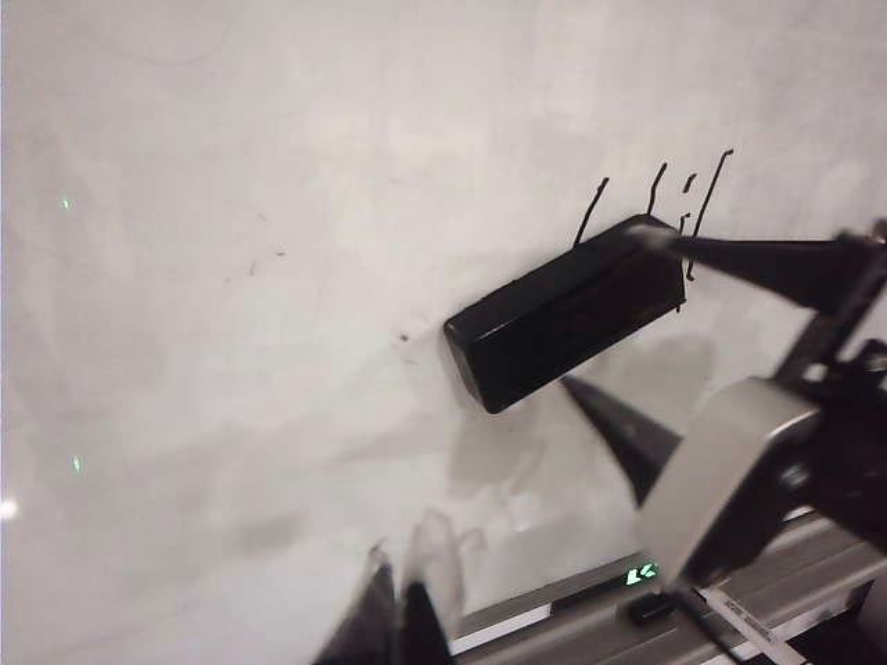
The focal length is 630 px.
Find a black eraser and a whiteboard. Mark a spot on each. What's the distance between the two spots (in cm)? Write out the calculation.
Black eraser: pixel (568, 312), depth ≈ 30.9 cm
Whiteboard: pixel (251, 250), depth ≈ 25.7 cm
Offset across the image ≈ 14.1 cm
Depth offset = 30.9 − 25.7 = 5.2 cm
Straight-line distance = √(offset across the image² + depth offset²) = √(14.1² + 5.2²) = 15.0 cm
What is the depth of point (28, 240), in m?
0.223
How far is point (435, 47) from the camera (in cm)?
25.6
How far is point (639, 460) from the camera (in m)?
0.279
